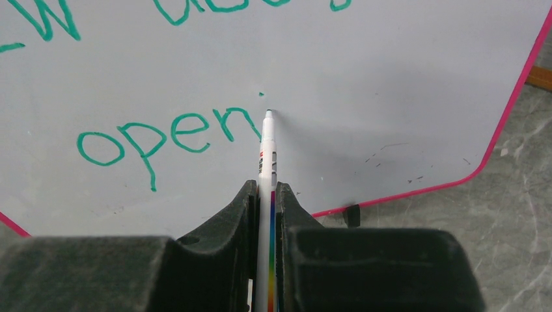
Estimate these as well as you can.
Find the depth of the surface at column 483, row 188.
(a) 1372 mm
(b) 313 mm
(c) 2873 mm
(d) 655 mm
(b)
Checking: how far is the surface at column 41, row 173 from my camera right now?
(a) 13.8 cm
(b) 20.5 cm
(b)
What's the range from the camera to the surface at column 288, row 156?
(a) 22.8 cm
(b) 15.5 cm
(a)
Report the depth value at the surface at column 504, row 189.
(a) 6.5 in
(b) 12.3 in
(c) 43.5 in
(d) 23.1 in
(b)
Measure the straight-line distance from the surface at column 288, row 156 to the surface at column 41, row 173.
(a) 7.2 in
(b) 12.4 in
(a)
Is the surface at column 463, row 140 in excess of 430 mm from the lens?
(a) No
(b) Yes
(a)
